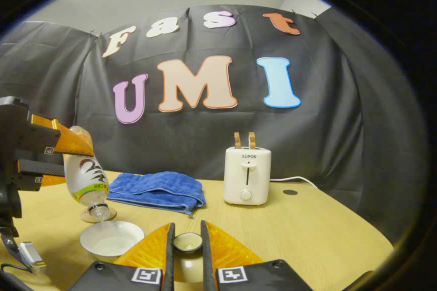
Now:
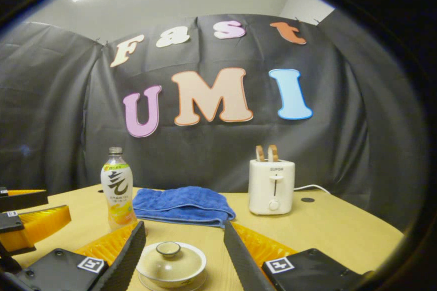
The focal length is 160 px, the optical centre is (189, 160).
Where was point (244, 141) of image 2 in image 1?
[228, 128]
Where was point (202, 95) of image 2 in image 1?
[186, 82]
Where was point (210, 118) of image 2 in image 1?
[193, 104]
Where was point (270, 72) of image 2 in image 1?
[258, 60]
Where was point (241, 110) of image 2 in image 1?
[225, 96]
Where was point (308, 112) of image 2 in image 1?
[296, 101]
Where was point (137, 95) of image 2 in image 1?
[125, 83]
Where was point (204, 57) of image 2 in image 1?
[191, 45]
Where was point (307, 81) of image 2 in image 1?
[298, 70]
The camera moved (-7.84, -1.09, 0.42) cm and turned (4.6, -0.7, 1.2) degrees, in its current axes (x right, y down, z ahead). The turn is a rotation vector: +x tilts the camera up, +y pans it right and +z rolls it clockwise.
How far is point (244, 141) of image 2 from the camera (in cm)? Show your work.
Same point in image 1: (228, 128)
Lens distortion: too large to triangulate
Estimated depth: about 73.2 cm
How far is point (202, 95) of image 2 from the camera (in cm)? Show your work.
Same point in image 1: (186, 82)
Lens distortion: too large to triangulate
Estimated depth: about 77.9 cm
